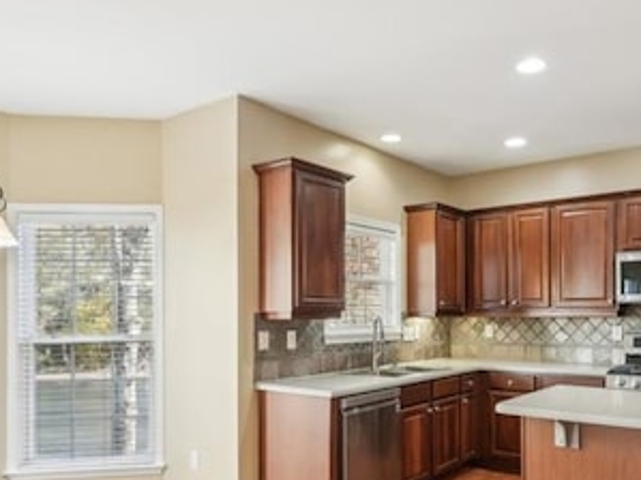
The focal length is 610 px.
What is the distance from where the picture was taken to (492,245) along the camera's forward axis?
18.5 feet

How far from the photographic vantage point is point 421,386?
444 centimetres

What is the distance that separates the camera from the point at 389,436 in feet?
13.1

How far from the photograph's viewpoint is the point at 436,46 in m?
3.31

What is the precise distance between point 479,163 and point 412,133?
1210mm

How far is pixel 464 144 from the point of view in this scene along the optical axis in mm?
5119

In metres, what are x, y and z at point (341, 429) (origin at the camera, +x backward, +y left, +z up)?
(-3.61, -0.14, -1.17)

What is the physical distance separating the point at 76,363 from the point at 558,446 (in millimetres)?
3224

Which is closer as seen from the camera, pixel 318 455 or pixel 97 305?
pixel 318 455

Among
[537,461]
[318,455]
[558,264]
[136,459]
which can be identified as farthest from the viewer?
[558,264]

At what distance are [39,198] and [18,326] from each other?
890 mm

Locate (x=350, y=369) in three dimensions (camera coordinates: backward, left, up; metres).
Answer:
(-4.80, -0.25, -1.05)

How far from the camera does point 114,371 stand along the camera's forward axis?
4343 millimetres

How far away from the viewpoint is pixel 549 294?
5.18 meters

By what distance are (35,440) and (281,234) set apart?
7.35 ft

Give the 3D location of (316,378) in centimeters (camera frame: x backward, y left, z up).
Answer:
(-433, 2, -101)

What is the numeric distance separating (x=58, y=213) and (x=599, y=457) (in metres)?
3.74

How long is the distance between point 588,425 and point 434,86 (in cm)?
221

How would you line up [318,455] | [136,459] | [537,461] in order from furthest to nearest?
[136,459], [318,455], [537,461]

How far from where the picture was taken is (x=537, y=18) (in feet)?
9.74

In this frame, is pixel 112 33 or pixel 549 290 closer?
pixel 112 33

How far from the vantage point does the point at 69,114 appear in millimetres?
4494

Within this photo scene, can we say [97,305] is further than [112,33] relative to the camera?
Yes
